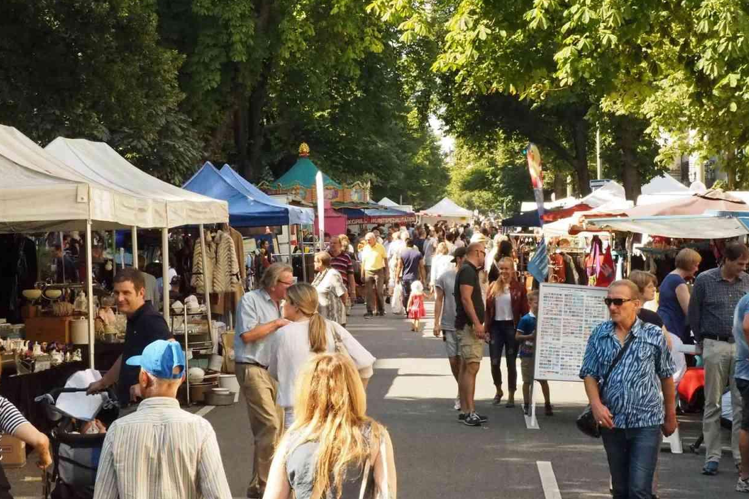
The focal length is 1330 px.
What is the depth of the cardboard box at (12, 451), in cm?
1175.0
